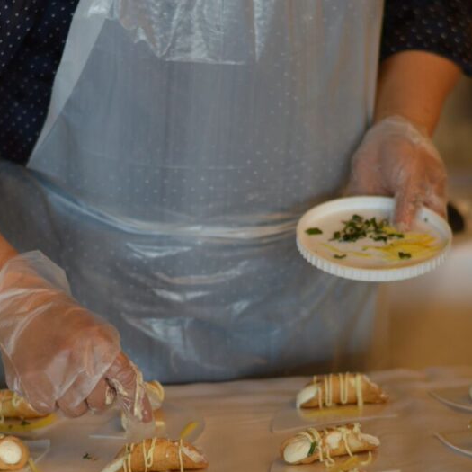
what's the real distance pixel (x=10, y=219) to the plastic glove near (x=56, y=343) 0.33 m.
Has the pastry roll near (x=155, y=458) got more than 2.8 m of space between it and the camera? No.
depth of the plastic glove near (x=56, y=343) 1.36 m.
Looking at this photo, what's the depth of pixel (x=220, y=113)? 1.53 m.
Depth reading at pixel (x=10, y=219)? 1.66 m.
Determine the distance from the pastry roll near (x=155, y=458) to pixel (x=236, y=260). 0.31 m.
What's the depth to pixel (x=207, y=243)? 1.61 m.
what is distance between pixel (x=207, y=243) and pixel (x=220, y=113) 0.14 m.
